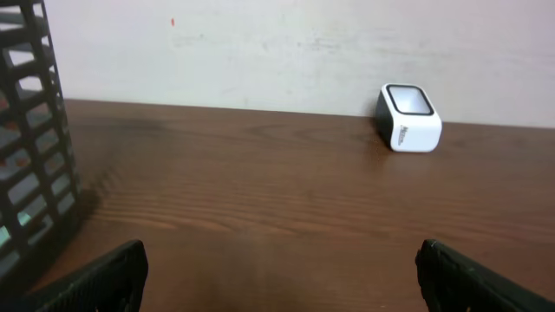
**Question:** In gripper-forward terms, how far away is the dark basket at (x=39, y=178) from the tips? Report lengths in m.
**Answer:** Moving straight along its axis, the tool tip reaches the level of the dark basket after 0.125 m.

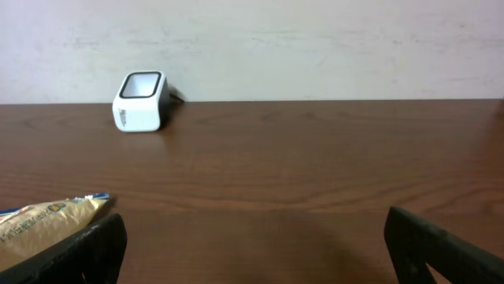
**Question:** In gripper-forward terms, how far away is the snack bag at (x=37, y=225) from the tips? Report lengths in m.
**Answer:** Moving straight along its axis, the tool tip reaches the level of the snack bag after 0.122 m.

